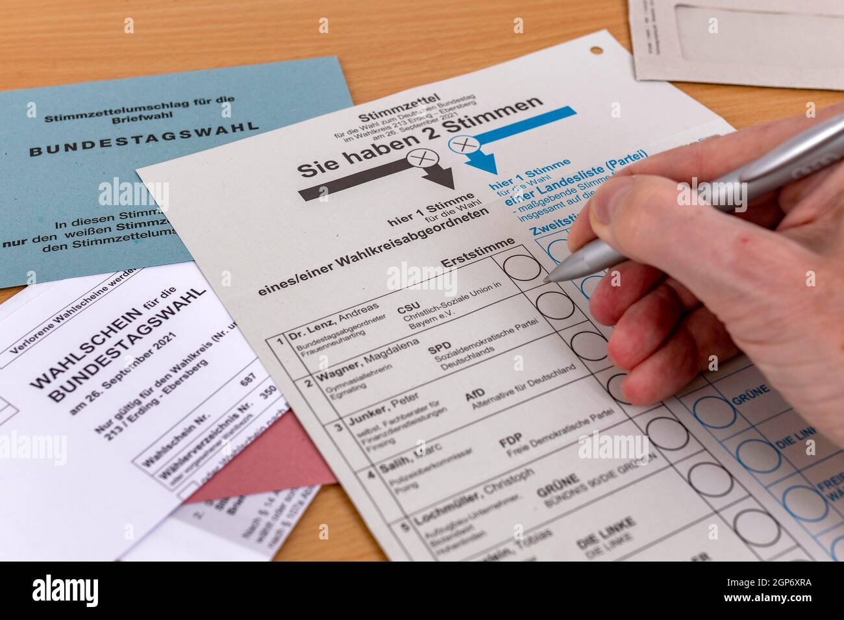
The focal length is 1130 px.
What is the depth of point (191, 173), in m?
0.508
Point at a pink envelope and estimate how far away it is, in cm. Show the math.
Pixel: (270, 465)
Opposite edges: (187, 498), (315, 448)
Span in pixels = √((315 − 187)² + (498 − 448)²) = 137 px
Actual span ≈ 5.0 cm
Depth = focal length × actual span / span in pixels = 1130 × 5.0 / 137 = 41.2 cm
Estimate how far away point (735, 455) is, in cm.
41.0
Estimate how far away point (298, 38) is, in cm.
59.0
